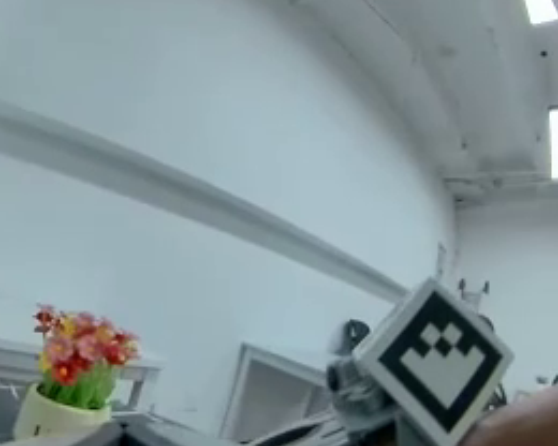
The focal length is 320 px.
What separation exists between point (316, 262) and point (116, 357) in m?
2.111

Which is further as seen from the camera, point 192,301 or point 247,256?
point 247,256

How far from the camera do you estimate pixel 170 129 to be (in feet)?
4.465

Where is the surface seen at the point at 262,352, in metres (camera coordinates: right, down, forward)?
(-0.054, 0.697, 1.732)

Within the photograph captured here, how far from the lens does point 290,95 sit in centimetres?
204.1

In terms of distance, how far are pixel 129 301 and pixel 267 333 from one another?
3.157ft

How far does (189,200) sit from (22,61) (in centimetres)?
98.7

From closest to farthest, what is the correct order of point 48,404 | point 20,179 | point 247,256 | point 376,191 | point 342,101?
point 48,404 → point 20,179 → point 247,256 → point 342,101 → point 376,191

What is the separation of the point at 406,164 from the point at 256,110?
6.829 feet

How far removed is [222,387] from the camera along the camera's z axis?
1704 mm

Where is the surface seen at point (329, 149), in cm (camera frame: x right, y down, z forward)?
(34.5, -48.8, 231.1)

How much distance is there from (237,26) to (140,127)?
3.084ft

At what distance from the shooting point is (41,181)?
3.396 feet

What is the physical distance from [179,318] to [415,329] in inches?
59.30

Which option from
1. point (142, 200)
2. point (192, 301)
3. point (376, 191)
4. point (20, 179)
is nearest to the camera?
point (20, 179)

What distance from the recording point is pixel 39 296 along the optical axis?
991 millimetres

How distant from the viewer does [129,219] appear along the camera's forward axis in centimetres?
132.9

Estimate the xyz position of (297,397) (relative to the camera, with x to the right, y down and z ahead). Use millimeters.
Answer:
(203, 1217, 2228)

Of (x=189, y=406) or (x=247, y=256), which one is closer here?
(x=189, y=406)

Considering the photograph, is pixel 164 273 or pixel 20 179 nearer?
pixel 20 179

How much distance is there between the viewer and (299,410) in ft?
7.441

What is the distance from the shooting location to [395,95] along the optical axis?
3.165 m

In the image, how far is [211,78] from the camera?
1568mm
